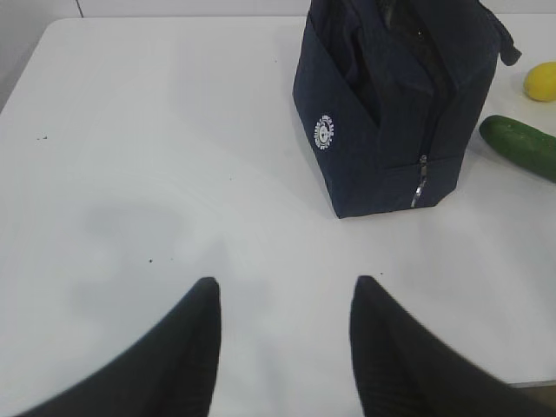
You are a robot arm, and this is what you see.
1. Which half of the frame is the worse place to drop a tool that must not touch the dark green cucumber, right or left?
Right.
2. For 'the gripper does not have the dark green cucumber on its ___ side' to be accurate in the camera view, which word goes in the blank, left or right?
Left.
